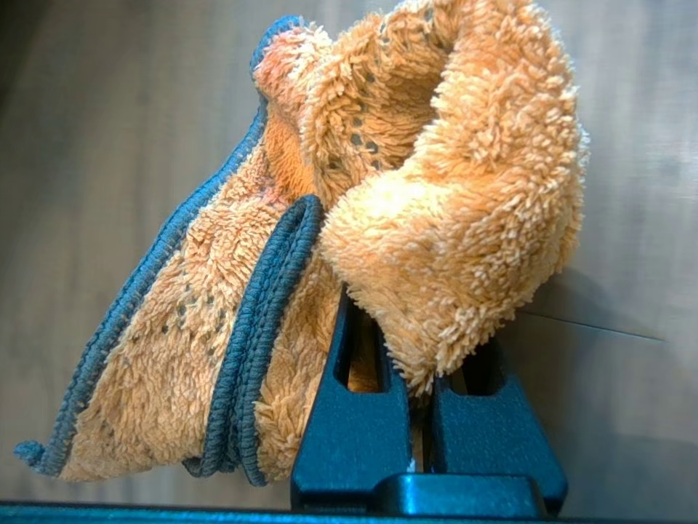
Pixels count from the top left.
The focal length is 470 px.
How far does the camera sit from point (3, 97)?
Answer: 0.265 metres.
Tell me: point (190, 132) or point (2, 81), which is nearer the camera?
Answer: Point (190, 132).
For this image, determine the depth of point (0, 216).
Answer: 0.281 metres.
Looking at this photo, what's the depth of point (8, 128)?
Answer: 0.268 metres.
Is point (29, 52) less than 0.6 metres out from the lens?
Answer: Yep.
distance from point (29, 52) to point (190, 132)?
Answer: 0.144 metres.
